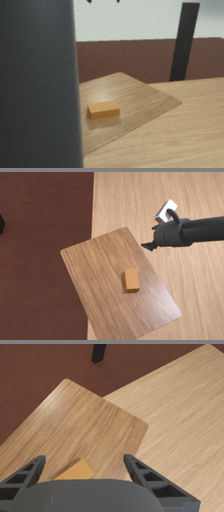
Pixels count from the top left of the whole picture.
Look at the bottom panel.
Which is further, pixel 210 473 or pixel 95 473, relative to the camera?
pixel 210 473

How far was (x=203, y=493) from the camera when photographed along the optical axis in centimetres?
49.7

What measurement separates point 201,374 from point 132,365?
1.374 meters

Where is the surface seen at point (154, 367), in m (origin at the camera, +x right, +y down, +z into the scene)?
(0.511, -0.755, 2.018)

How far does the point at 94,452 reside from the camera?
1.540 ft

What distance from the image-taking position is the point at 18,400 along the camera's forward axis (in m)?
1.443

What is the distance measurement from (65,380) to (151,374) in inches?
13.39

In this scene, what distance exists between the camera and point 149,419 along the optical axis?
55.9 cm

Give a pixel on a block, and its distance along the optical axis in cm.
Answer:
(77, 471), 41.1 cm

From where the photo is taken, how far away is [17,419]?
1.370 meters

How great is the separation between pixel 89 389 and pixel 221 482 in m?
1.393

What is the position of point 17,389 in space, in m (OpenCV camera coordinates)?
(-0.964, -0.388, 1.487)

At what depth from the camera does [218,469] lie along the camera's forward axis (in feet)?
1.765

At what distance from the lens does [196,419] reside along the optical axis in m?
0.600

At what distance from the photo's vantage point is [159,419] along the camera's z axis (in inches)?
22.36

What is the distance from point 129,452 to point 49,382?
1437 millimetres
